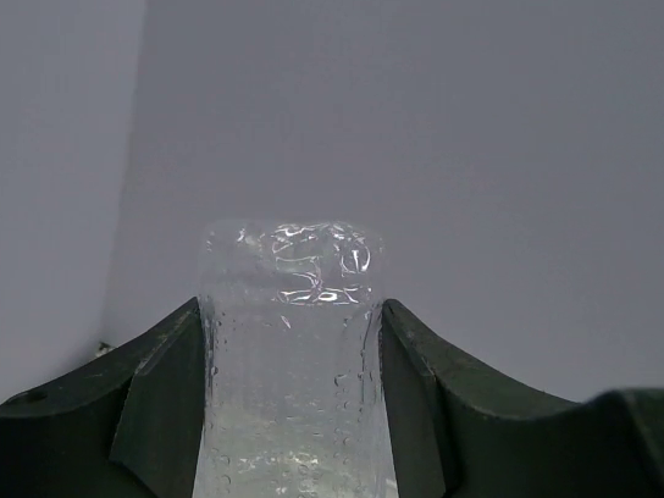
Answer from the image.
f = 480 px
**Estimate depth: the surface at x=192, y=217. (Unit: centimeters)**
60.2 cm

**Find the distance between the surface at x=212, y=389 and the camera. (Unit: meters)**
0.134 m

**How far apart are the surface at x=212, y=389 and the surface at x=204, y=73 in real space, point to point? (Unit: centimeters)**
45.5 cm

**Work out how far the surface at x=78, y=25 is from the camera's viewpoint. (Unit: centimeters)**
41.6 cm

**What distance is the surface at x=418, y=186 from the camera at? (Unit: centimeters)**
51.7 cm

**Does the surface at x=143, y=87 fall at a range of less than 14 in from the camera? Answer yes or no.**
No

